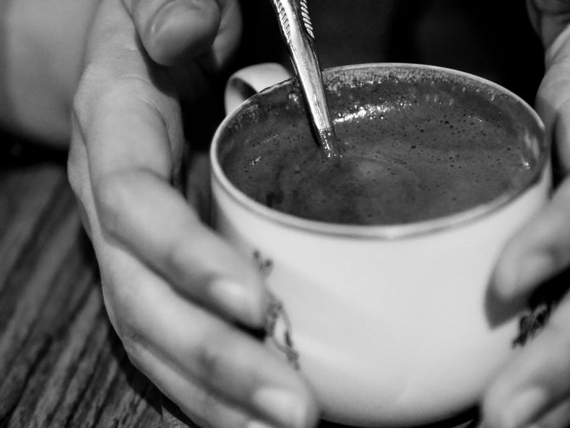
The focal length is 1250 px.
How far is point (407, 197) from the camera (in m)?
0.322
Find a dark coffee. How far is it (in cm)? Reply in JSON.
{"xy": [378, 151], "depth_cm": 34.7}
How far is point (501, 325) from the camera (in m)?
0.301
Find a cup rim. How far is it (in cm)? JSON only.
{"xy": [390, 227], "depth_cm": 27.9}
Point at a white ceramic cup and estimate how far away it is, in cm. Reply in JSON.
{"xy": [384, 278], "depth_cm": 28.4}
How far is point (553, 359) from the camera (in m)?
0.299
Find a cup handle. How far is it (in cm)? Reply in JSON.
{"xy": [251, 82], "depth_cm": 35.5}
